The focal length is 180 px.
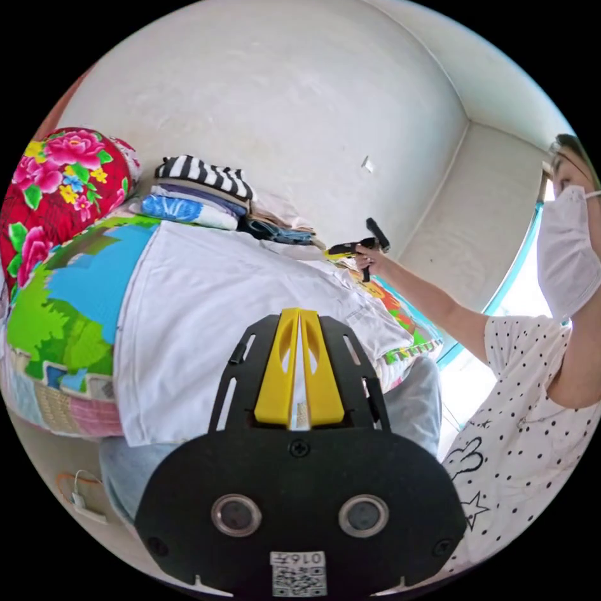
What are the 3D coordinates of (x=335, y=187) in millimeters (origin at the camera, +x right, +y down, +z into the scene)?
(254, -835, 1169)

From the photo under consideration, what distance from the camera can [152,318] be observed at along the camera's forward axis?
8.72 inches

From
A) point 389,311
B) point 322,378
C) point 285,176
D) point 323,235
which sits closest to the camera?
point 322,378

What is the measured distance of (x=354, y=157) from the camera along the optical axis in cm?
104.6

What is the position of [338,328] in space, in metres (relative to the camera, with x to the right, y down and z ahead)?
(0.022, 0.016, 0.102)

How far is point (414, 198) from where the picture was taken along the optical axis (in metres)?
1.512

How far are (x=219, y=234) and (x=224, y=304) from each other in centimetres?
42.0

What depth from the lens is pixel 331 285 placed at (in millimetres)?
582

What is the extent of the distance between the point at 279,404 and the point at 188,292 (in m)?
0.330

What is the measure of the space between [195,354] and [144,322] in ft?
0.320

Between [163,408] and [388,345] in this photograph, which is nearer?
[163,408]

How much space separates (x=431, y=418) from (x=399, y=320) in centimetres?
40.4

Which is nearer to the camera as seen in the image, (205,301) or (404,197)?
(205,301)

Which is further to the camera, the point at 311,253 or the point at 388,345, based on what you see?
the point at 311,253

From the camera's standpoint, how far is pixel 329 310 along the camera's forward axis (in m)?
0.445

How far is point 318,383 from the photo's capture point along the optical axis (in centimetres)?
7.1

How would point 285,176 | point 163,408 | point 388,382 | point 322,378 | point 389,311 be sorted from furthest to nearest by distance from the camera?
1. point 285,176
2. point 389,311
3. point 388,382
4. point 163,408
5. point 322,378

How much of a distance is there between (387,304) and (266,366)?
2.707ft

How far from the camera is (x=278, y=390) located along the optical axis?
6.8 cm

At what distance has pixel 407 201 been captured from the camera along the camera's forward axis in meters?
1.502

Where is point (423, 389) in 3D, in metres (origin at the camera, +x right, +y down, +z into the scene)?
(0.407, 0.291, 0.462)

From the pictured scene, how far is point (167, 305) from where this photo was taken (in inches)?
10.16

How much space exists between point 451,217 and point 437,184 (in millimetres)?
450
